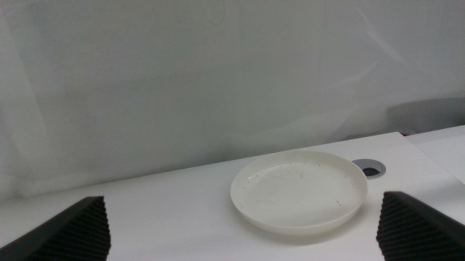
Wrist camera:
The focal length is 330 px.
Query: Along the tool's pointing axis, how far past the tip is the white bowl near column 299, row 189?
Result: 30.4 cm from the fingertips.
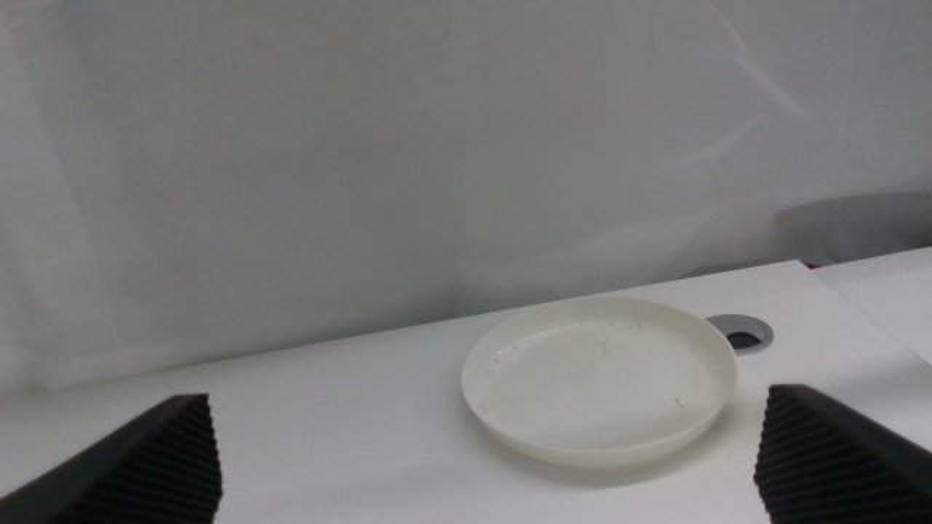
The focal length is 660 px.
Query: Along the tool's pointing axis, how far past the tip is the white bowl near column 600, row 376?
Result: 30.4 cm from the fingertips.
